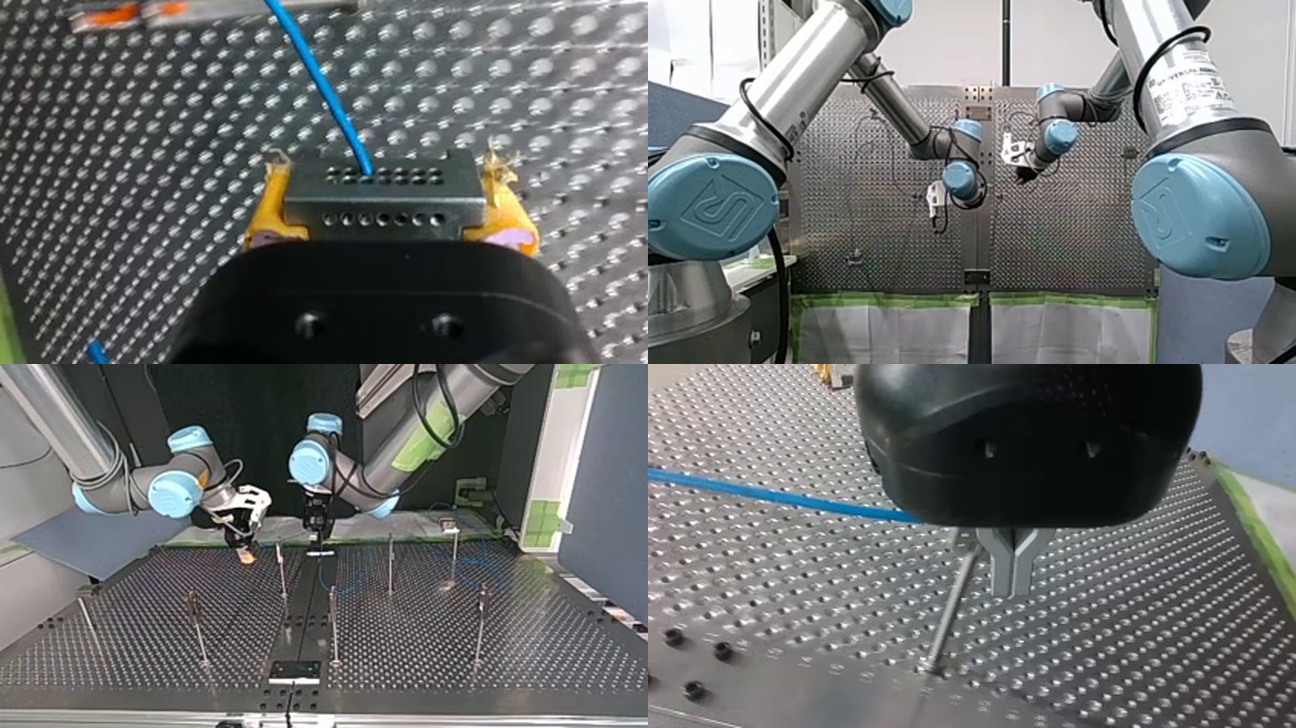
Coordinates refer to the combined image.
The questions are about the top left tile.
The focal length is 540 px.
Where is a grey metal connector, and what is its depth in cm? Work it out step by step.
Location: (380, 187)
Edge pixels: (284, 194), (482, 194)
Size in pixels = 482 − 284 = 198 px
Physical size ≈ 4.3 cm
Distance from the camera = focal length × physical size / size in pixels = 540 × 4.3 / 198 = 11.7 cm
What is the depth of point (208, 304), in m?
0.078
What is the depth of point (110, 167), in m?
0.408
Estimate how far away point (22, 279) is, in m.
0.497
